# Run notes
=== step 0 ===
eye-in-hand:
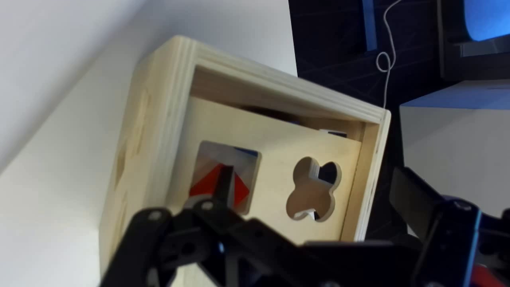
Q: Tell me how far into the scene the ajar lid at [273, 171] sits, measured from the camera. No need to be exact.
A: 17 centimetres.
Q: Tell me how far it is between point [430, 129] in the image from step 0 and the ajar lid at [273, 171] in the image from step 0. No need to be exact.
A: 140 centimetres.
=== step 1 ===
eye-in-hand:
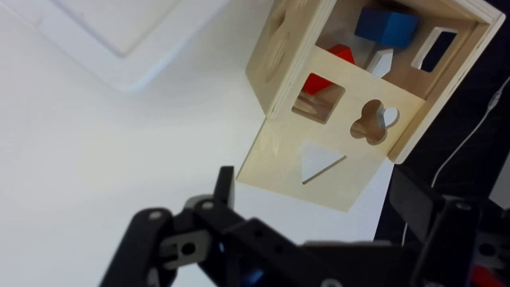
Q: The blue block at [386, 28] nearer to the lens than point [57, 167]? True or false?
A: True.
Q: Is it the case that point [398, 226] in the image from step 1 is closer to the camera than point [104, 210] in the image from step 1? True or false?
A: False.
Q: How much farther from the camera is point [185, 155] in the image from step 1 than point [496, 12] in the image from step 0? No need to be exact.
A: 16 centimetres.
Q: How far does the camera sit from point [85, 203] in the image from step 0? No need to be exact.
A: 24 centimetres.
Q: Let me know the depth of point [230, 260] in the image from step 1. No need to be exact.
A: 10 centimetres.
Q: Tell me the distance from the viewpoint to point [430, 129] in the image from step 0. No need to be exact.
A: 133 centimetres.
